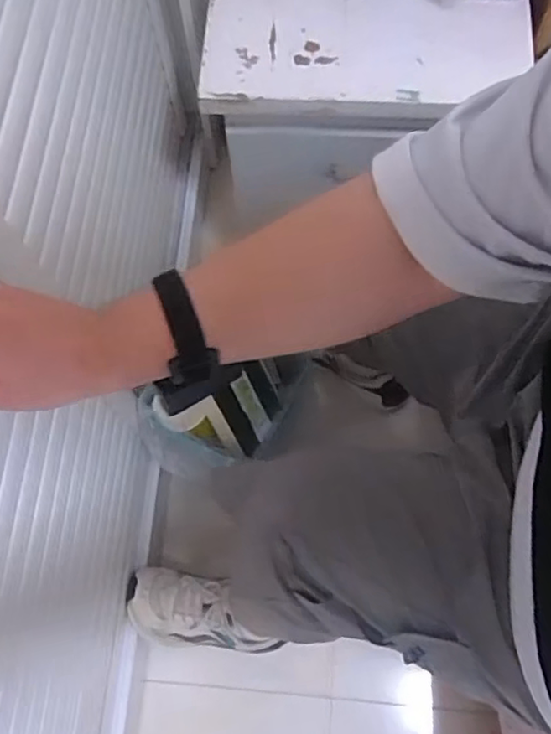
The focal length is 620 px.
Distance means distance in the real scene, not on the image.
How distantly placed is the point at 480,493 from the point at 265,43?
27.28 inches

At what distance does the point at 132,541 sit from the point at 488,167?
803 mm

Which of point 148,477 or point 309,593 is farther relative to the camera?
point 148,477

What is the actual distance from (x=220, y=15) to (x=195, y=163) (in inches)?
18.33

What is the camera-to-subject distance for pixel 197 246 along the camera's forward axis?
1.402m

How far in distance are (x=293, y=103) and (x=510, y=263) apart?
22.73 inches

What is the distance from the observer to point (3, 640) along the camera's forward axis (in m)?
0.615

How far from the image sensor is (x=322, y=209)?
439 mm

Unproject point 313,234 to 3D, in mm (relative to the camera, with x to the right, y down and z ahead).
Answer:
(26, -89, 433)

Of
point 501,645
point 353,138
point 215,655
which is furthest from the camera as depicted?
point 215,655

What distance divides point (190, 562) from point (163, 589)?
12.6 centimetres

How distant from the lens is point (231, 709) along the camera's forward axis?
102.9cm

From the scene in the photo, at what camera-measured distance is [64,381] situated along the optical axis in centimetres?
42.0

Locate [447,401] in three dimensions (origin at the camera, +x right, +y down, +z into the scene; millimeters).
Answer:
(206, 45, 746)

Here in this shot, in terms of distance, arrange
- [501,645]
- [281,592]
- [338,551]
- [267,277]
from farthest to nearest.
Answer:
[281,592] > [338,551] > [501,645] > [267,277]

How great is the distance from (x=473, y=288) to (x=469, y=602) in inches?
10.75

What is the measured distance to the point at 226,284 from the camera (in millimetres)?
425

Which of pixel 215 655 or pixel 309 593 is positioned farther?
pixel 215 655

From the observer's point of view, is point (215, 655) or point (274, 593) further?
point (215, 655)

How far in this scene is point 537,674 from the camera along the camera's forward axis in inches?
19.15

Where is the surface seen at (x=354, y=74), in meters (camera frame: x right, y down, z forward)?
(0.108, -0.395, 0.877)

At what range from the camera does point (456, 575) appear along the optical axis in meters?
0.530

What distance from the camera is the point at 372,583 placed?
554mm
